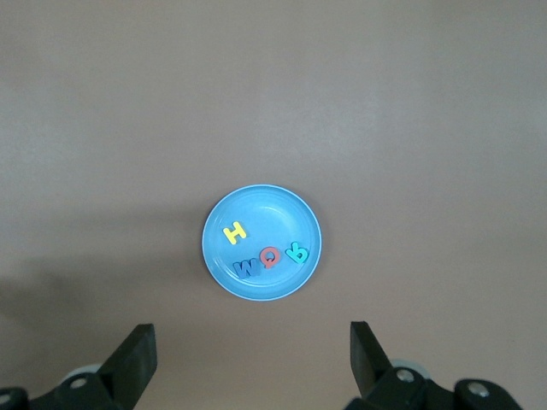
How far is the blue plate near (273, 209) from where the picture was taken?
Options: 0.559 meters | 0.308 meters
0.559 meters
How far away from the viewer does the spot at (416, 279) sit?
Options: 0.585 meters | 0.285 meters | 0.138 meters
0.585 meters
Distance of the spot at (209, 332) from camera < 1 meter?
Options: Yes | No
Yes
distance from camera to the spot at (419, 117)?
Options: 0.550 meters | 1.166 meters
0.550 meters
